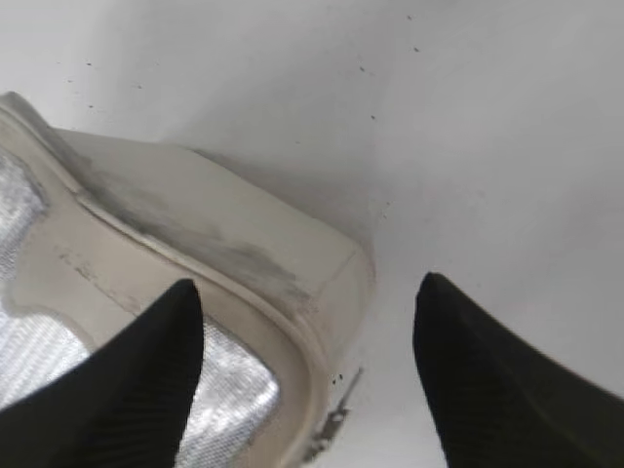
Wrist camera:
In the wrist camera image, pointing straight at the metal slider at x=331, y=424 requires the gripper to move down.
Counting only the direction the gripper points, the metal slider at x=331, y=424 is ahead of the jaw tips by 4 in.
With respect to the fingers, the metal slider at x=331, y=424 is located on the right.
